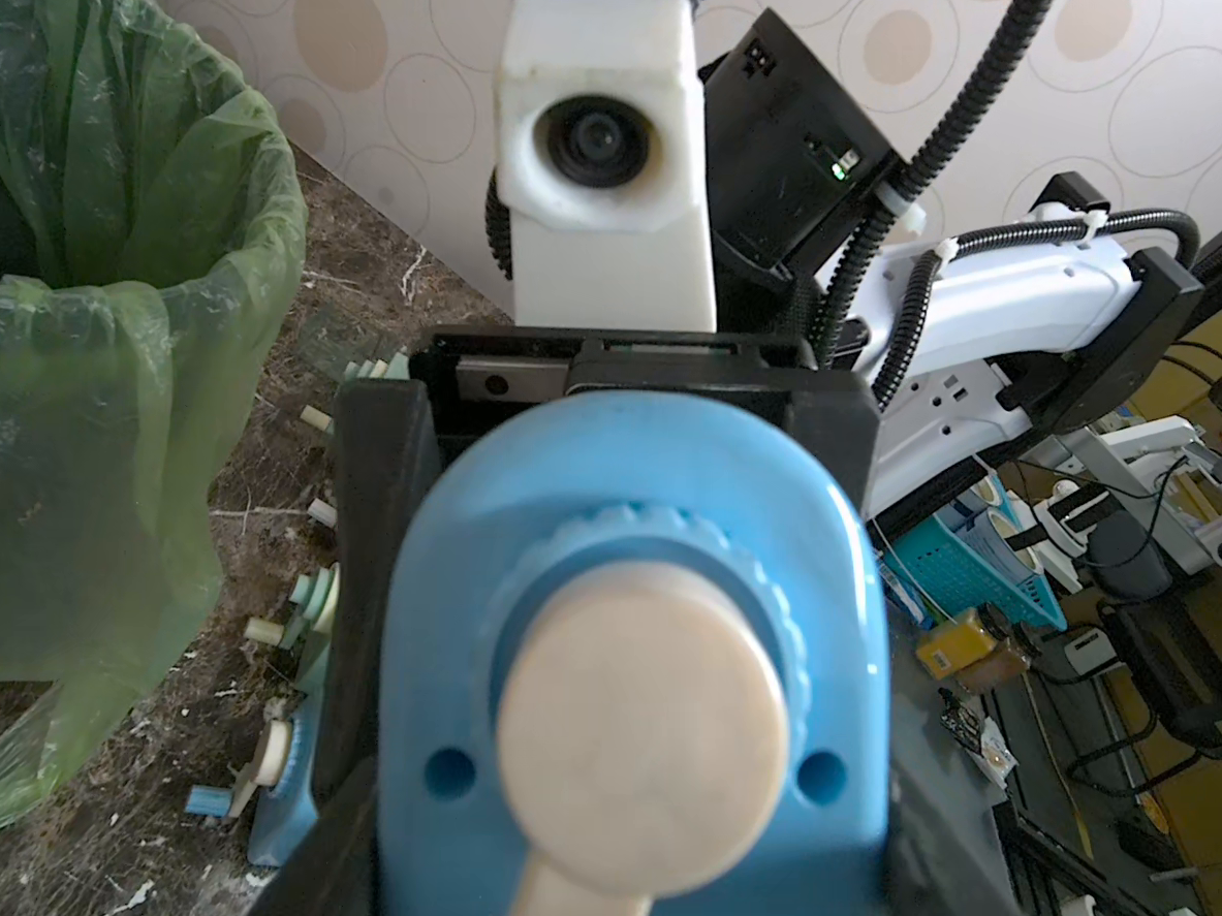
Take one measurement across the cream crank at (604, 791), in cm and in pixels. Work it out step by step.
Real size ≈ 2.4 cm
Opposite edges: (503, 785), (777, 802)
Apparent size = sqrt((777 - 503)^2 + (802 - 785)^2) = 275 px
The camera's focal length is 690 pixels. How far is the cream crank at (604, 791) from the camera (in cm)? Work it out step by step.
Distance = focal length * real size / apparent size = 690 * 2.4 / 275 = 6.0 cm
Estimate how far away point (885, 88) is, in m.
0.652
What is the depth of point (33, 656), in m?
0.198
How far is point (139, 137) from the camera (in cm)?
31.2
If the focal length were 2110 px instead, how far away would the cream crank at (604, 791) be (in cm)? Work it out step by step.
Distance = focal length * real size / apparent size = 2110 * 2.4 / 275 = 18.4 cm
